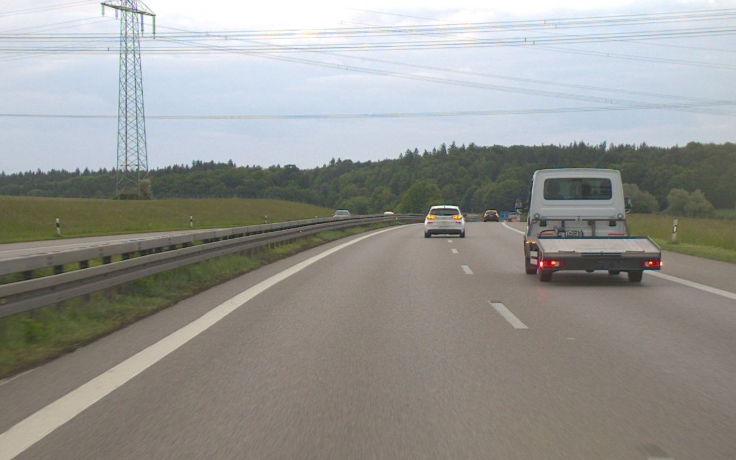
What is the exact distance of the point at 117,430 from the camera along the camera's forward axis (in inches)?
521

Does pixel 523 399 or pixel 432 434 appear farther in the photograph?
pixel 523 399

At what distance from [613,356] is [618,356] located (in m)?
0.13

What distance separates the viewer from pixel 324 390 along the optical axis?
16.0 m

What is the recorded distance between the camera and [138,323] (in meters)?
24.0

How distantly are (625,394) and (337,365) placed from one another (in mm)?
3546

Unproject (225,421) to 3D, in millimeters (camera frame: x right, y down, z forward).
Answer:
(-997, 1332, 13879)

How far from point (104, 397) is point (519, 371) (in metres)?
4.16

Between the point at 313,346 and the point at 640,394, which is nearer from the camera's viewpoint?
the point at 640,394

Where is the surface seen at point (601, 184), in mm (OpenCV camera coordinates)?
(4597, -895, 38925)

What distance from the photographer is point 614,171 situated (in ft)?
128

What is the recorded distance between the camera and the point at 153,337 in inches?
862

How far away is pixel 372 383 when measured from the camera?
16.7 meters

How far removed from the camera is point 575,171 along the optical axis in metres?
39.0

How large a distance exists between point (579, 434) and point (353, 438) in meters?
1.53

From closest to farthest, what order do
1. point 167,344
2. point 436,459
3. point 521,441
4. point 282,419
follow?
point 436,459 < point 521,441 < point 282,419 < point 167,344

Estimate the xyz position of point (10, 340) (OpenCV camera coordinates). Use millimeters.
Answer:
(-3589, 1098, 19901)

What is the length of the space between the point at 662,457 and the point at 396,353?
26.7 ft

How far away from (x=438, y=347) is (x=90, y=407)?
6794mm

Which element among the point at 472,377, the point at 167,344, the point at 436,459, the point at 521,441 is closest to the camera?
the point at 436,459

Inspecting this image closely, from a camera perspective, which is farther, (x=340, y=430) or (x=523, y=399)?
(x=523, y=399)

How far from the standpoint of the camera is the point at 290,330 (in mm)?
23446

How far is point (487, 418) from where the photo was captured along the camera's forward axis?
1401 centimetres
